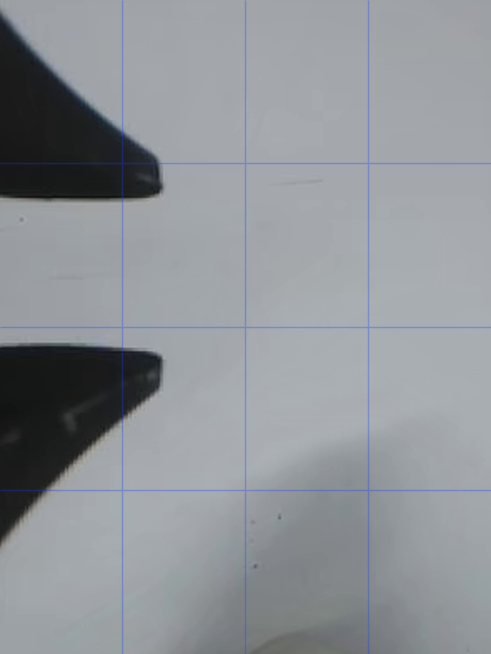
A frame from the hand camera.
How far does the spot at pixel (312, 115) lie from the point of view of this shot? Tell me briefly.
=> Close to 18.6 inches.
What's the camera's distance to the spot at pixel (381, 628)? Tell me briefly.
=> The depth is 20.8 inches.
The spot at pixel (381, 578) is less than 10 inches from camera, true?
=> No.
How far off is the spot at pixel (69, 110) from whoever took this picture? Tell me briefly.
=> Estimated at 3.6 inches.
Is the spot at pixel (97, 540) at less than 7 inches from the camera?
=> No.
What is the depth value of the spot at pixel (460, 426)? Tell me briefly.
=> Around 22.5 inches.
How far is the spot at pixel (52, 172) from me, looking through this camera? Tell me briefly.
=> Roughly 3.7 inches from the viewpoint.
